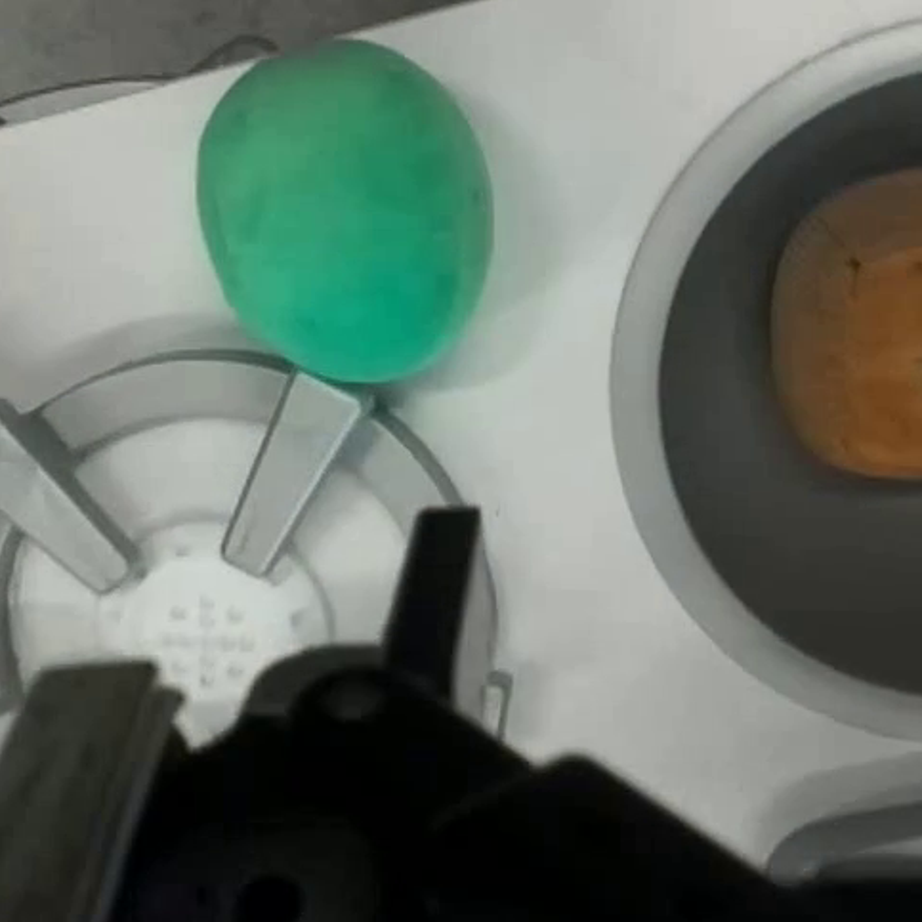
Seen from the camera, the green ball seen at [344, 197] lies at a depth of 262mm.
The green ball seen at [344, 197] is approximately 55mm in width.
